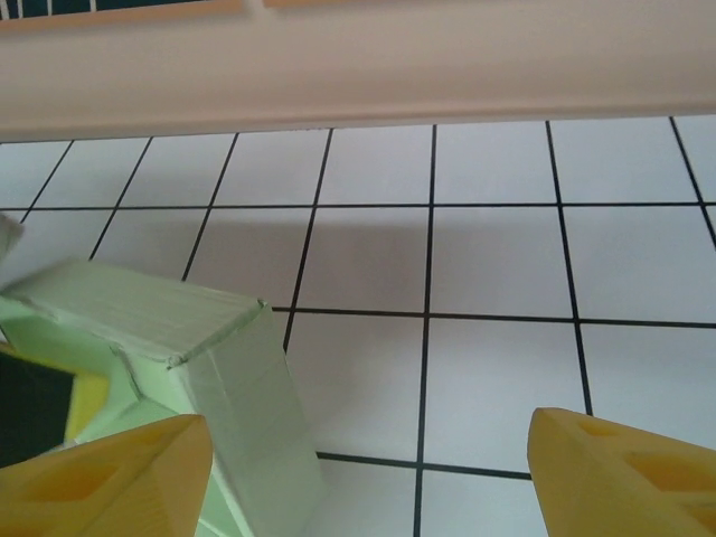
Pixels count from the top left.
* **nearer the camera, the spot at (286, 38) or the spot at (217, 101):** The spot at (286, 38)
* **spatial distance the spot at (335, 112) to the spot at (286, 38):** 0.081 m
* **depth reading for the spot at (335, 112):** 0.447 m
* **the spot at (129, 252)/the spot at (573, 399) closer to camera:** The spot at (573, 399)
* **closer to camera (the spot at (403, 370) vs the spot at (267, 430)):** The spot at (267, 430)
